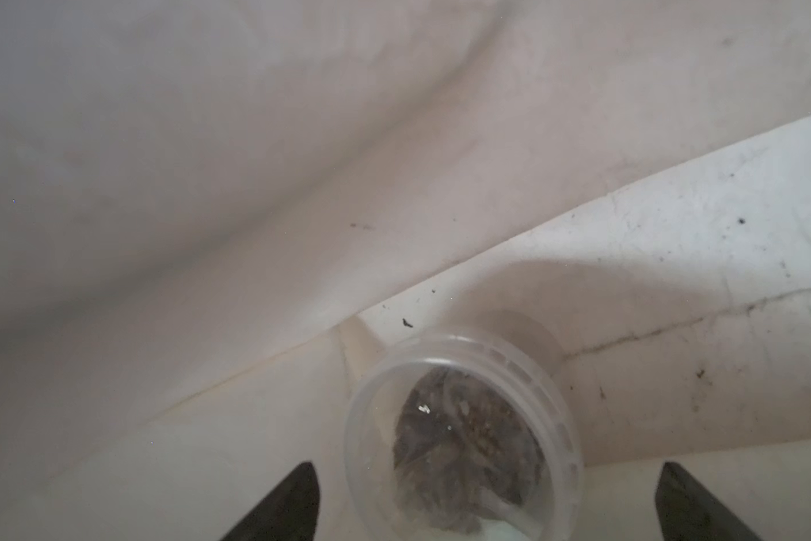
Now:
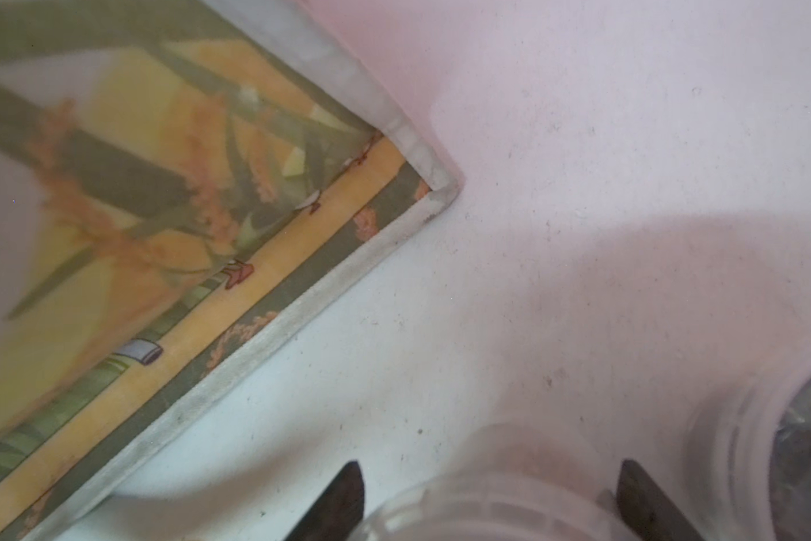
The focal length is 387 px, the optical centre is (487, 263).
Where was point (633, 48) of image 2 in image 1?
out of view
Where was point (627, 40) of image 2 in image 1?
out of view
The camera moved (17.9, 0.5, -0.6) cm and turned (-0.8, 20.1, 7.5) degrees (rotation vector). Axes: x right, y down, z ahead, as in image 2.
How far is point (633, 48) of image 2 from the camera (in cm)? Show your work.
Match in image 1: out of view, so can't triangulate
Depth ~ 18.5 cm
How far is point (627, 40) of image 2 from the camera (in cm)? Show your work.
Match in image 1: out of view, so can't triangulate
Depth ~ 18.8 cm
